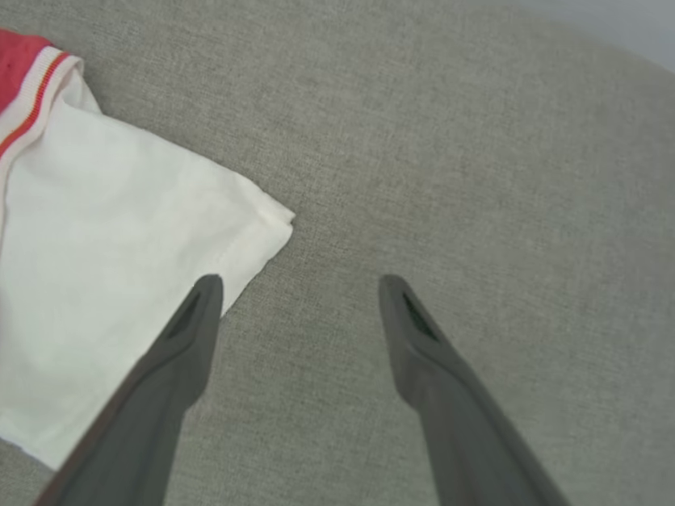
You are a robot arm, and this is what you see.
1. How much extra distance from the camera does the surface at 660,195 have compared with the surface at 331,438?
0.060 meters
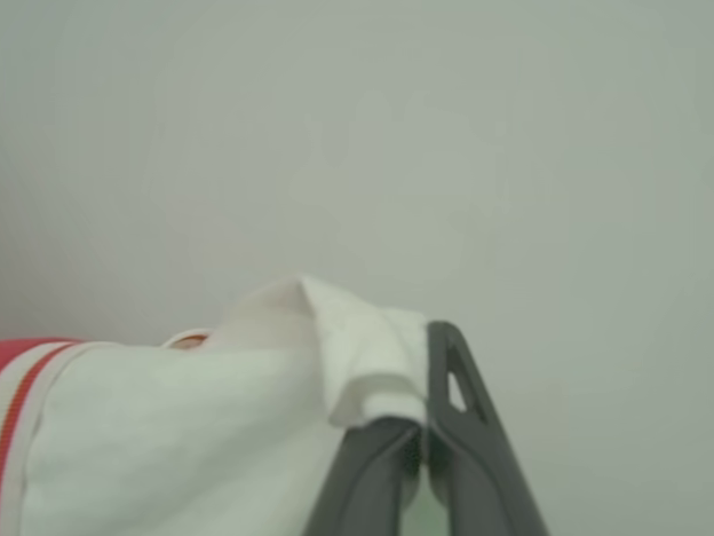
2. How much extra distance from the camera does the surface at 217,162 have compared with the surface at 704,47?
0.063 meters
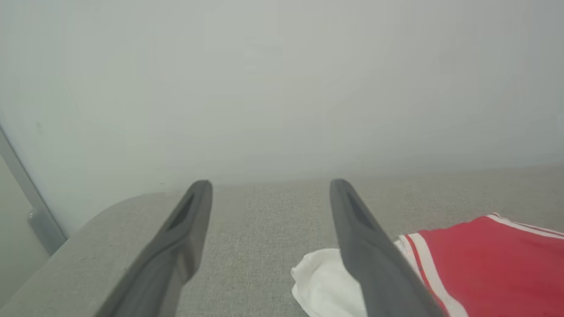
3. How much extra distance from the camera does the surface at 262,146 have compared with the surface at 270,37?
0.087 meters
